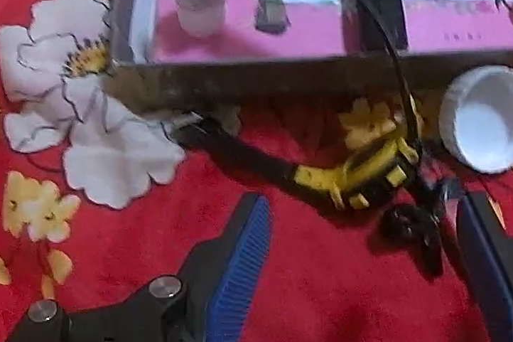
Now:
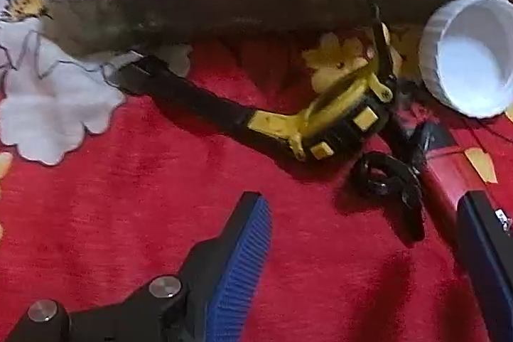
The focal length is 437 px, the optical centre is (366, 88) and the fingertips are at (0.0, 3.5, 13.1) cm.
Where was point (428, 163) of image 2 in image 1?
[446, 211]
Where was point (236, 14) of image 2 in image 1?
[282, 83]
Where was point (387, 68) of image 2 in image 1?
[414, 133]
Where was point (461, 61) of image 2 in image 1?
[475, 124]
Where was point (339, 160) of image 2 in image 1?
[372, 209]
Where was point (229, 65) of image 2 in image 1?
[274, 125]
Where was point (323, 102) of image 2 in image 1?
[358, 159]
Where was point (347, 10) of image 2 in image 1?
[376, 79]
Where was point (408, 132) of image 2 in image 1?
[430, 186]
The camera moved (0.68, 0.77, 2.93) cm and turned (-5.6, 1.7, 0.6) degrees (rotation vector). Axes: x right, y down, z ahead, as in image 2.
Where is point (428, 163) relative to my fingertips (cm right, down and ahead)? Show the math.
Match in image 1: (446, 211)
Lens distortion: small
Corrected for the turn = (446, 211) rotated by (5.6, -1.7, -0.6) degrees = (432, 165)
Shift in x = 432 - 428 = 4 px, too small to triangulate
Depth ~ 15.7 cm
Right of the camera = (x - centre x) * depth / focal length = (428 - 366) * 15.7 / 437 = 2.2 cm
Down from the camera = (y - centre y) * depth / focal length = (163 - 88) * 15.7 / 437 = 2.7 cm
From the fingertips = (right, down, depth) - fingertips = (2.2, 2.7, 15.7) - (0.0, 3.5, 13.1) = (2.2, -0.8, 2.6) cm
Between the fingers? no
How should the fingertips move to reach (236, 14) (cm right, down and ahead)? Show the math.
Match in image 1: (282, 83)
Lens distortion: too large to triangulate
Depth ~ 15.6 cm
Right of the camera ~ -4.8 cm
Down from the camera ~ -2.7 cm
From the fingertips = (right, down, depth) - fingertips = (-4.8, -2.7, 15.6) - (0.0, 3.5, 13.1) = (-4.8, -6.2, 2.5) cm
Between the fingers? no
